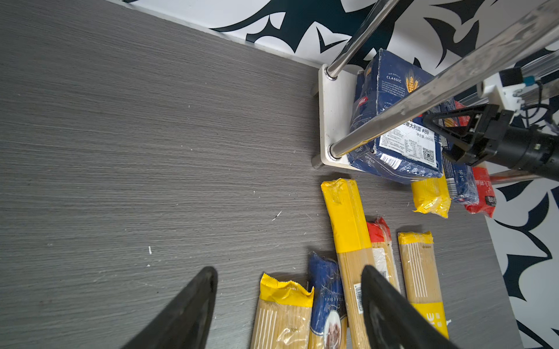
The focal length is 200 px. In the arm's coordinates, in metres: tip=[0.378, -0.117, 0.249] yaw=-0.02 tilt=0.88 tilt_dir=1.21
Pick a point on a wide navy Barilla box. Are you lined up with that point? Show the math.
Wide navy Barilla box: pixel (402, 156)
Spot straight below the gripper: (227, 255)
Gap right in the image: about 0.241 m
Gap up in the image: about 0.134 m
Image right, in the arm's axes = (cos(yaw), sin(yaw)) = (cos(-0.02), sin(-0.02)) = (1.000, -0.020)
Image up, in the arm's axes = (-sin(yaw), cos(yaw)) = (0.020, 1.000)
Move = gap right * image right + gap up * image up = 0.241 * (1.000, -0.020) + 0.134 * (0.020, 1.000) = (0.244, 0.129) m
Target = tip + move = (0.378, -0.117) + (0.244, 0.129) = (0.622, 0.012) m
Length of the move = sqrt(0.244^2 + 0.129^2) = 0.276 m
Lined up (within 0.02 m)? 0.276 >= 0.02, so no
